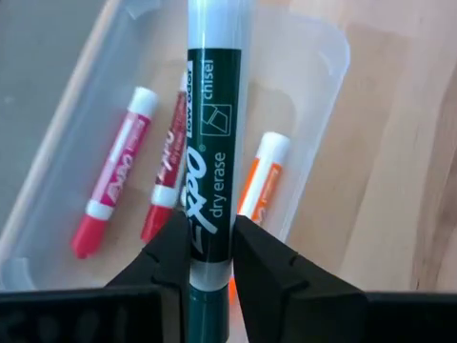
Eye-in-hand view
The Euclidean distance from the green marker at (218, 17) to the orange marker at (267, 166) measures 13.7 centimeters.
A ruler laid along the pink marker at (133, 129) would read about 12.4 centimeters.
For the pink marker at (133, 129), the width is 1.7 centimeters.
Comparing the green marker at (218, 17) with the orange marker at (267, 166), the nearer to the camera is the green marker.
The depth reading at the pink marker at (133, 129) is 21.4 centimeters.
